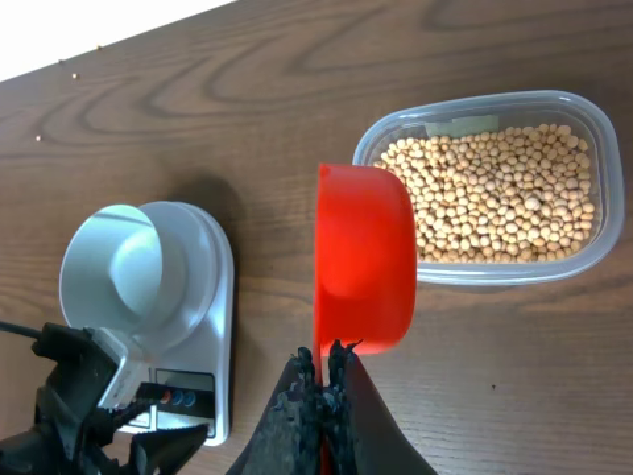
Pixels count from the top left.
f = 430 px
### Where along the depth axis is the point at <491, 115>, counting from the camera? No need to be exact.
28 cm.

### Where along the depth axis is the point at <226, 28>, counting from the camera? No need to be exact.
48 cm.

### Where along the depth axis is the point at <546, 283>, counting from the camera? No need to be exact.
31 cm.

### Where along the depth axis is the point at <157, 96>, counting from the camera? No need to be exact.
50 cm.

